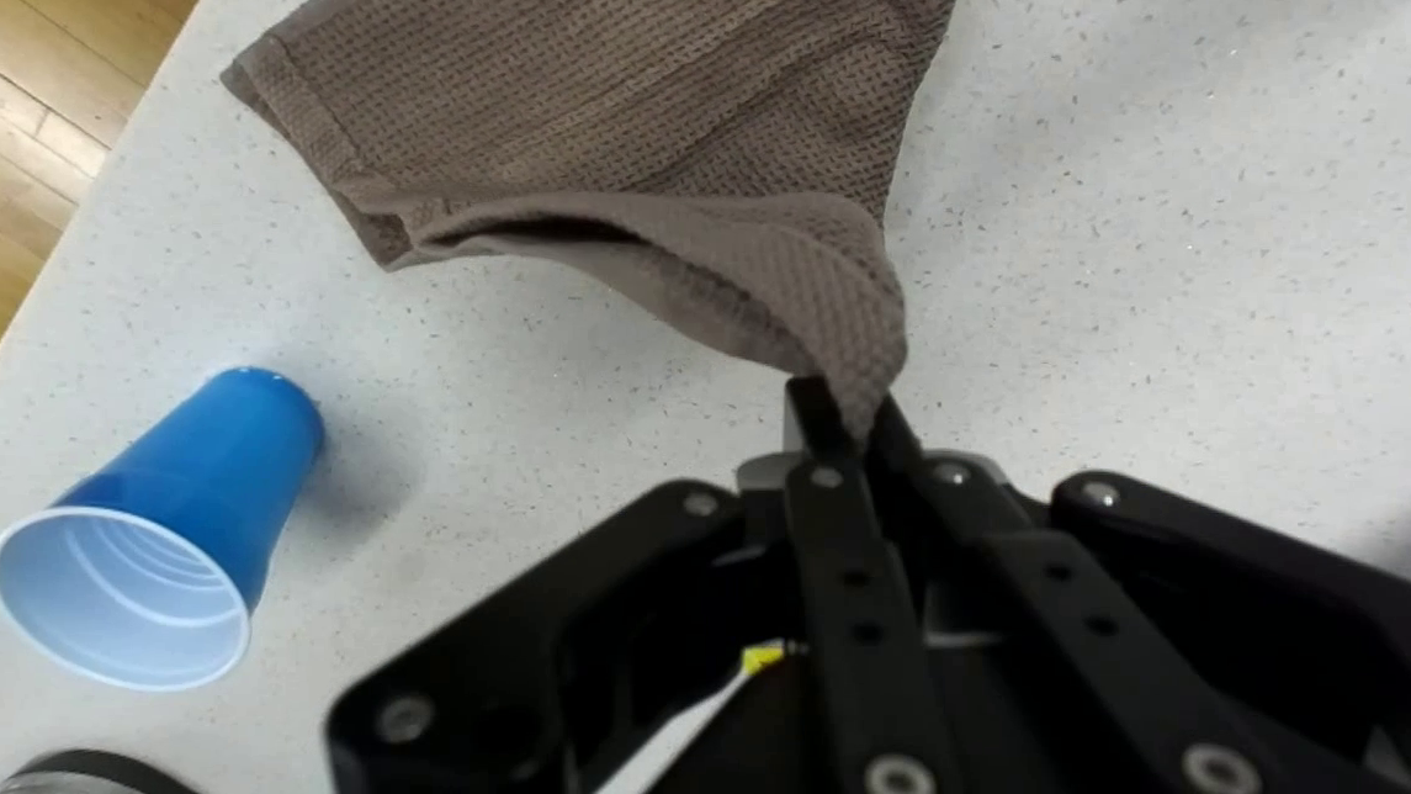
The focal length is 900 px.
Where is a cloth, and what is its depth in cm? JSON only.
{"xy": [616, 68], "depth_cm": 31.8}
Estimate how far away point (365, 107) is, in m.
0.326
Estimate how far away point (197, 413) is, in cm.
37.8
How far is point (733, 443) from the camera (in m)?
0.428
